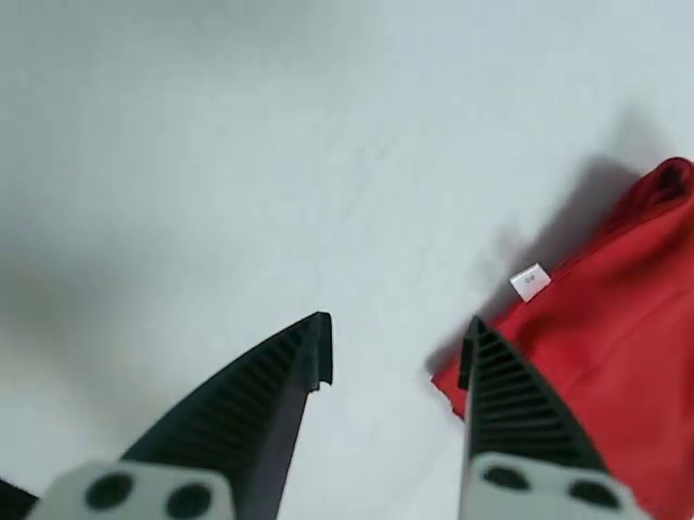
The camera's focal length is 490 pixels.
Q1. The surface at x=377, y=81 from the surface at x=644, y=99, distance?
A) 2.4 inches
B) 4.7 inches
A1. B) 4.7 inches

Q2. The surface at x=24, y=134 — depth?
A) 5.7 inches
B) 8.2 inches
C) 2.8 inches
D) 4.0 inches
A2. B) 8.2 inches

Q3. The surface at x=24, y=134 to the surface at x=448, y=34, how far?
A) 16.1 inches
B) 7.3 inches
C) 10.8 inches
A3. B) 7.3 inches

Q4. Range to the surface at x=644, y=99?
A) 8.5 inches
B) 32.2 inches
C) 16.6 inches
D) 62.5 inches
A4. A) 8.5 inches

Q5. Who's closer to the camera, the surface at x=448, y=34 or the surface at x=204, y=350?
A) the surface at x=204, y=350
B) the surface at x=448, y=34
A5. B) the surface at x=448, y=34

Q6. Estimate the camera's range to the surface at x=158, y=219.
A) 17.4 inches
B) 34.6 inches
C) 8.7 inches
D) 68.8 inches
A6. C) 8.7 inches

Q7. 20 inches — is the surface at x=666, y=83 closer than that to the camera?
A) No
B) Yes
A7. B) Yes

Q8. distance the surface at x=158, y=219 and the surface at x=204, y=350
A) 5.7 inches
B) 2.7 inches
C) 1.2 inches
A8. B) 2.7 inches

